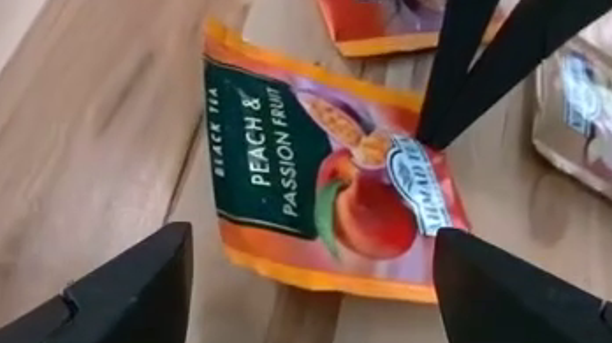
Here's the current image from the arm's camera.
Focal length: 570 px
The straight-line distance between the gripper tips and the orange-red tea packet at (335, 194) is 0.027 m.
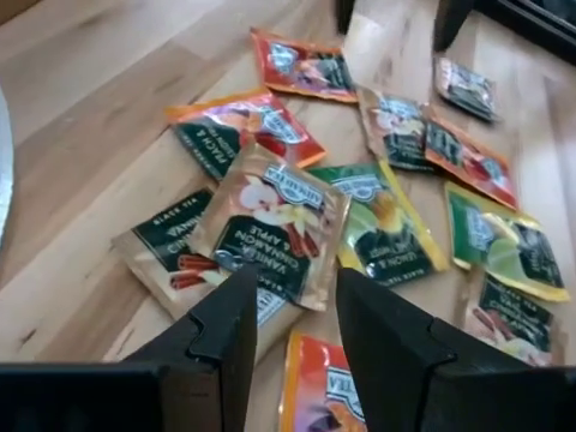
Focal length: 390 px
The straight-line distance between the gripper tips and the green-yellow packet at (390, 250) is 0.109 m.
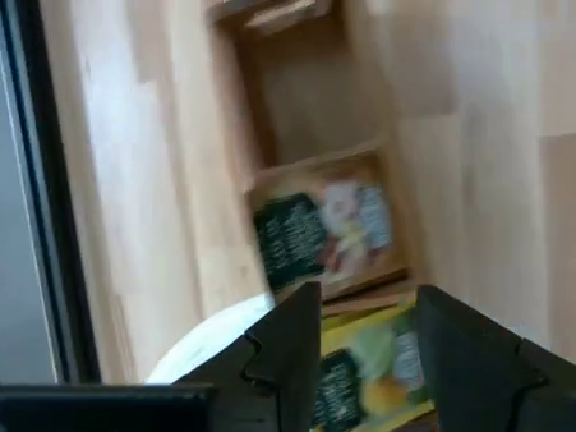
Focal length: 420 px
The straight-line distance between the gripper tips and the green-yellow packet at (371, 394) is 0.124 m.
